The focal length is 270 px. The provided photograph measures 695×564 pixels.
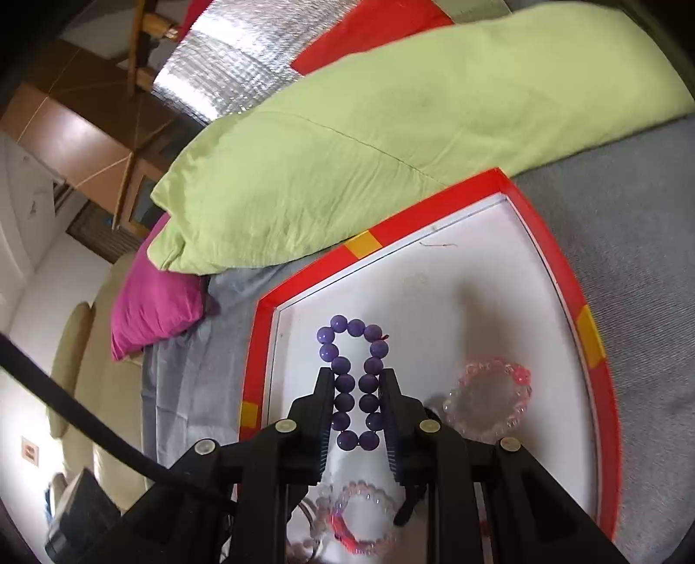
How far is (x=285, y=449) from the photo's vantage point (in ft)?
0.236

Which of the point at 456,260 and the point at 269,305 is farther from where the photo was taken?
the point at 269,305

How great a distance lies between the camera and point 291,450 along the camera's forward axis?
0.240ft

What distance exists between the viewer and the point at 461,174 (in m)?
0.185

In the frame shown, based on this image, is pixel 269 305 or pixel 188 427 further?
pixel 188 427

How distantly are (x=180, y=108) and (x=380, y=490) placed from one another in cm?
109.2

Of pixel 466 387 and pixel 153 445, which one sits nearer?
pixel 466 387

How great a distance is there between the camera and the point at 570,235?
12.2 centimetres

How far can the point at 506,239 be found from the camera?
0.493 feet

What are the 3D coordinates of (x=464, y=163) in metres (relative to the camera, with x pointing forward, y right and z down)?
(0.178, 0.090, -0.114)

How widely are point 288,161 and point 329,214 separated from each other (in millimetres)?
68

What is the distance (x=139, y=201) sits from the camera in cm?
67.9

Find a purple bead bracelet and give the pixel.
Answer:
[354,373]

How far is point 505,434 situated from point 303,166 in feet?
0.820

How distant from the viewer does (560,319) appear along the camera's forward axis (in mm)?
109

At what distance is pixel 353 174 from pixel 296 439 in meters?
0.210

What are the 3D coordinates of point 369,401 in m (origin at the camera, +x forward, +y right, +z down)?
(0.116, 0.008, 0.044)

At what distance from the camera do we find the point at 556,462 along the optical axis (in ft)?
0.266

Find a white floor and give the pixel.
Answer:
(469,278)
